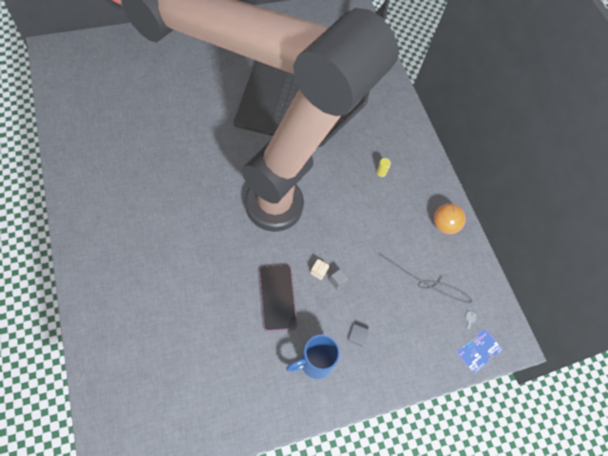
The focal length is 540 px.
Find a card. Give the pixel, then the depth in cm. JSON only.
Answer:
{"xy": [479, 351], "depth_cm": 113.6}

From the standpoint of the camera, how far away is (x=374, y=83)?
72.9 centimetres

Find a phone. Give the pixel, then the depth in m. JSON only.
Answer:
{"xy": [277, 298], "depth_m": 1.137}

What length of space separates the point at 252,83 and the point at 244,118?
0.113 metres

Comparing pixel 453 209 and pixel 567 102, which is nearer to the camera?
pixel 453 209

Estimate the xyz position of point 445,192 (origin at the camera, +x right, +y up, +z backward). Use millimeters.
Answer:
(342, 86, -1303)

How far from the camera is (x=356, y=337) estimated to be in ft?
3.657

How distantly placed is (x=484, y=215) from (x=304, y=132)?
3.798ft

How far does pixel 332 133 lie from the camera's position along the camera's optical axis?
1.263 metres

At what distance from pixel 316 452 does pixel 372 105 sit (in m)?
1.096

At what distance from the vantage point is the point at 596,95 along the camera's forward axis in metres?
1.258

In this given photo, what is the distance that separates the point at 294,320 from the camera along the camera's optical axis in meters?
1.119

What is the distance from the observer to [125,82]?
1358 millimetres

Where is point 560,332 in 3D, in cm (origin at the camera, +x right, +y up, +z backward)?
(75.7, -30.9, -158.4)

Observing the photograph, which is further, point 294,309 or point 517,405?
point 517,405

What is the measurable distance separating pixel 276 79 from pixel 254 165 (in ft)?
1.459

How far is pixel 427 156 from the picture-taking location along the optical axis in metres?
1.345

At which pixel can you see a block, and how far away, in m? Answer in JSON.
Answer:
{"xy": [338, 278], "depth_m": 1.140}

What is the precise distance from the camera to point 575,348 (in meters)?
1.537

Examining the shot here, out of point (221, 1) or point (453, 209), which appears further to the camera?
point (453, 209)

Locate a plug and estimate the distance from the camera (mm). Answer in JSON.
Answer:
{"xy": [358, 333], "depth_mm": 1118}
